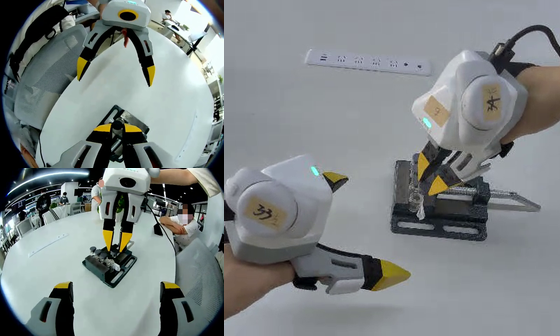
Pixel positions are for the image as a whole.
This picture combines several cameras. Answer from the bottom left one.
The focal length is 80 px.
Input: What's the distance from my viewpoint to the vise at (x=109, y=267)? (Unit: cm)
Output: around 20.1 cm
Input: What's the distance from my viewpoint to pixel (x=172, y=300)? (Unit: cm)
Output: around 5.0 cm
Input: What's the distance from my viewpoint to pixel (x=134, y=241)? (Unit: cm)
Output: around 40.5 cm
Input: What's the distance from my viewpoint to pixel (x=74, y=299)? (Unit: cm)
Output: around 15.7 cm
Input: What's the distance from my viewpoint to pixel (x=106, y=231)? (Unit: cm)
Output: around 15.3 cm
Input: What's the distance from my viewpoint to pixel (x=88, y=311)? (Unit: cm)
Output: around 13.7 cm
